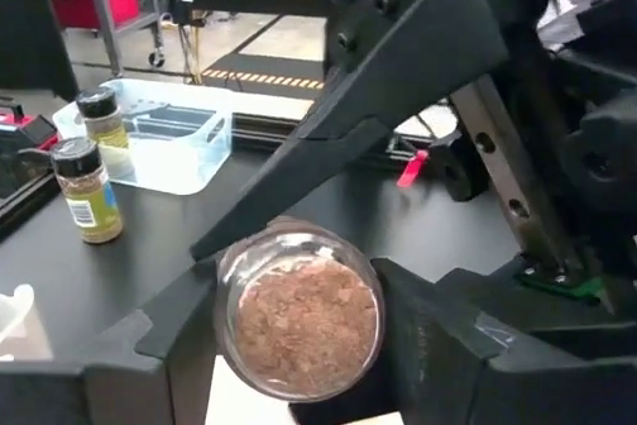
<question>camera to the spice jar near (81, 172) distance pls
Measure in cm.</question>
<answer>About 37.8 cm.</answer>
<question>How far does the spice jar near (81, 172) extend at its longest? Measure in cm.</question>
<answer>About 10.8 cm.</answer>
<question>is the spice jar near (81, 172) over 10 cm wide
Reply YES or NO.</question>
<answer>NO.</answer>
